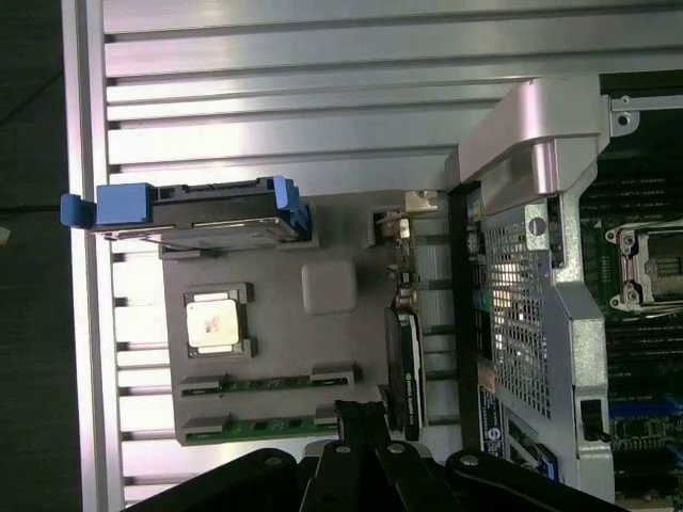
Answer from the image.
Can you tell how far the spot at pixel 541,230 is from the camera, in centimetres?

21.7 cm

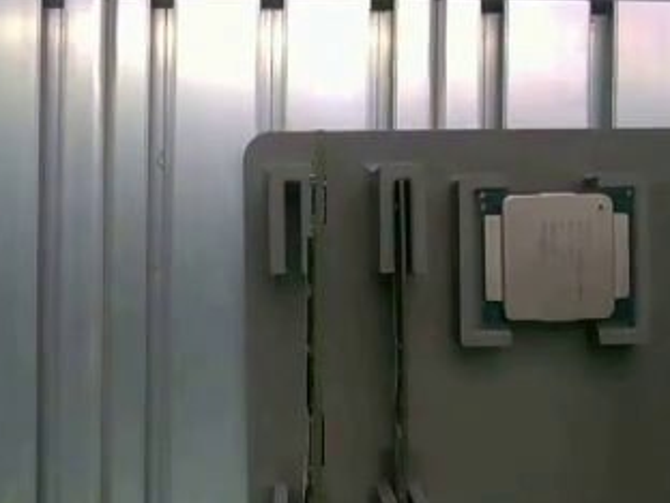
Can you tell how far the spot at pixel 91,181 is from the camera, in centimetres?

30.0 cm

